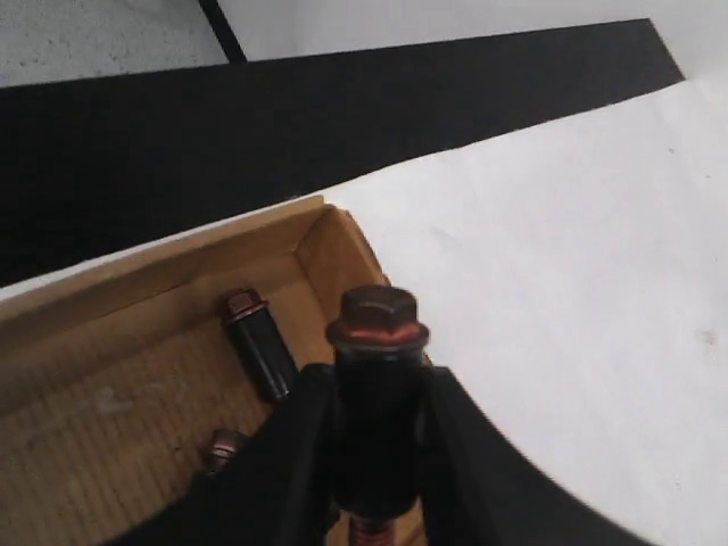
[request] So which is further, the surface at x=91, y=81 or the box wall at x=171, y=262?
[reply] the surface at x=91, y=81
[request] Depth estimate for the surface at x=421, y=523, please. No need to be exact. Say it as you would aloud.
[reply] twenty-four centimetres
[request] At what distance from the camera does the surface at x=350, y=162 appear? No need to be exact. Say it as you would aloud.
[reply] thirty-one centimetres
[request] Depth comparison between the surface at x=498, y=245 and the surface at x=196, y=201: which is farther?
[reply] the surface at x=498, y=245
[request] Taking depth into account, what's the distance between the box wall at x=171, y=262 and the surface at x=498, y=245? No need to be exact. Say it as you would aloud.
[reply] twenty-one centimetres
[request] From the camera's viewpoint, is the surface at x=420, y=470 closer in than the surface at x=253, y=113?
[reply] yes
[request] Calculate the distance from the surface at x=91, y=81 to the surface at x=196, y=201. No need to be exact. Say it as you would aloud.
[reply] seven centimetres
